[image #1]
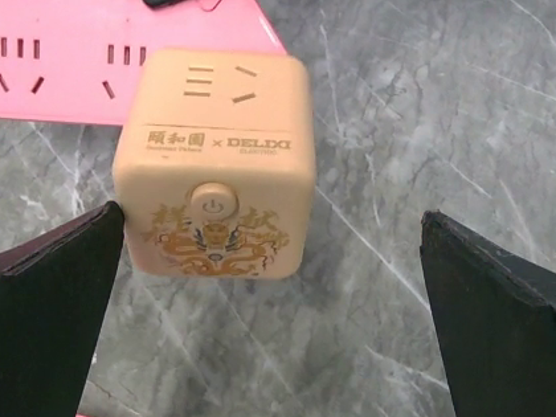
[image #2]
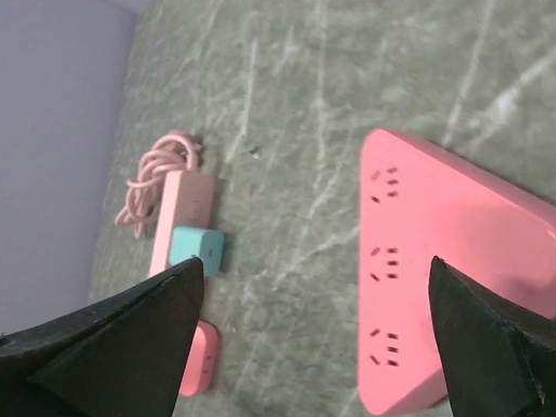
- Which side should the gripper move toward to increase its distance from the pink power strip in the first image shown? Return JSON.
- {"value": "right"}
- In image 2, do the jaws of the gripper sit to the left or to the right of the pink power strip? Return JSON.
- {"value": "right"}
